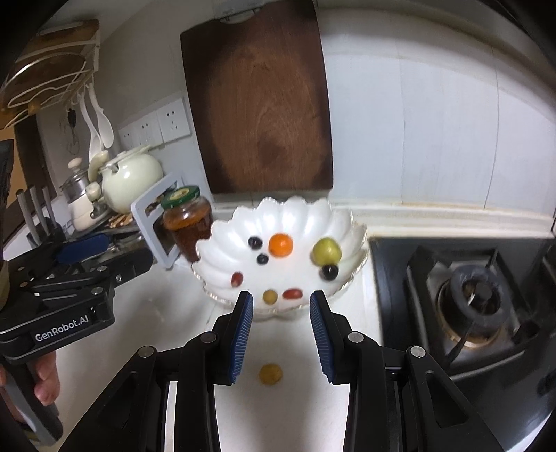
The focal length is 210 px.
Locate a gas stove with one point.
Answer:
(466, 292)

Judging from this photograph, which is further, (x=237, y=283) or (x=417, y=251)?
(x=237, y=283)

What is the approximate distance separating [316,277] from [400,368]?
27.7 centimetres

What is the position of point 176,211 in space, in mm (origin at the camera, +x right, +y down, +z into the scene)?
(-189, -50, 354)

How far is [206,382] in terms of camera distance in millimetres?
54

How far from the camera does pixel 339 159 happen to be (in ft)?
1.271

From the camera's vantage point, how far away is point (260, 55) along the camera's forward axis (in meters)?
0.265

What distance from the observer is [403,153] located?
34.5 centimetres

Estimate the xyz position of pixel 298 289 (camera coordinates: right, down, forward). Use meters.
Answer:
(0.026, 0.074, 0.309)

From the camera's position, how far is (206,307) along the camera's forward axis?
1.081ft

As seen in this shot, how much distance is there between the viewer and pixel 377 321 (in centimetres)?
26.2

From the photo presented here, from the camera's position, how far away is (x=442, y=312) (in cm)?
22.8

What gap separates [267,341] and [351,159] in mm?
352

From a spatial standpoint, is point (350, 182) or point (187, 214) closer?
point (187, 214)

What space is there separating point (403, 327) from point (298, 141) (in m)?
0.342

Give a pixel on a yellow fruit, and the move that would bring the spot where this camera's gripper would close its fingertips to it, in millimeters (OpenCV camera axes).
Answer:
(270, 374), offset (-13, 118, 81)

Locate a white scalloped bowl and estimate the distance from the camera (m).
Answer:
(222, 240), 0.402 m

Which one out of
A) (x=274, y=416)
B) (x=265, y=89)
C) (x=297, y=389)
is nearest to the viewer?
(x=274, y=416)

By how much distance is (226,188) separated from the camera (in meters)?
0.443

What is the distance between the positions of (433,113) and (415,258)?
0.282 m
